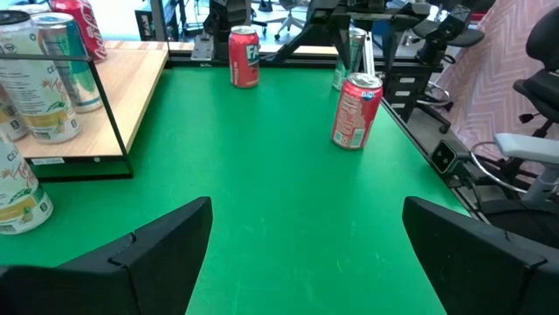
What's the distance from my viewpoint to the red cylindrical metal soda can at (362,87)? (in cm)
About 43.9 cm.
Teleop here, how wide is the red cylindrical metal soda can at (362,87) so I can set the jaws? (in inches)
About 2.5 in.
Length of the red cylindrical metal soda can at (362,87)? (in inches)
About 5.1 in.
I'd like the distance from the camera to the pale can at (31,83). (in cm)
About 33.2 cm.
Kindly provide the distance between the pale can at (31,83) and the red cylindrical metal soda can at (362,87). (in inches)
About 17.2 in.
